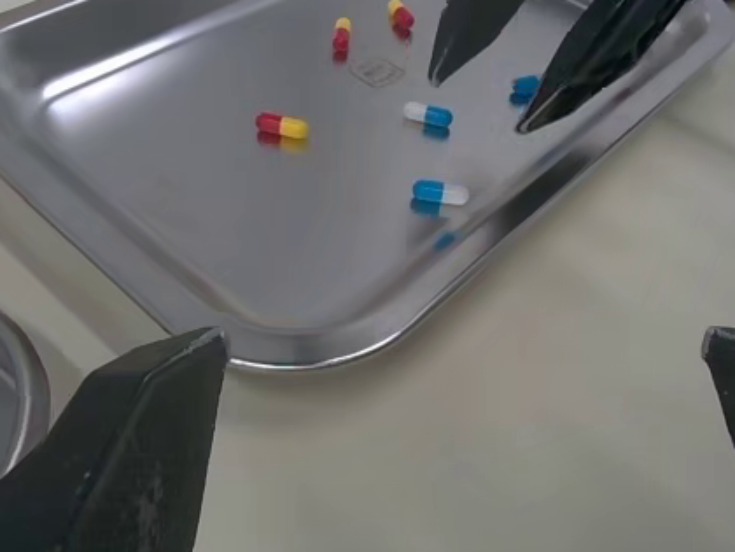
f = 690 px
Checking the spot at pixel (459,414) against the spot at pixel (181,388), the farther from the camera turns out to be the spot at pixel (459,414).
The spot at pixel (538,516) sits 0.18 m from the camera.
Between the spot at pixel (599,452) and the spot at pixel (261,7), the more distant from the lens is the spot at pixel (261,7).
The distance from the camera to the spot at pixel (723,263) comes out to 0.24 m.
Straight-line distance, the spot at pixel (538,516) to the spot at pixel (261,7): 0.26 m.
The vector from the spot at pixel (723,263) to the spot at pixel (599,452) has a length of 0.10 m.
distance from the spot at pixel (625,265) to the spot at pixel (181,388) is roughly 0.19 m
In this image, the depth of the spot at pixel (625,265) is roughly 0.24 m.
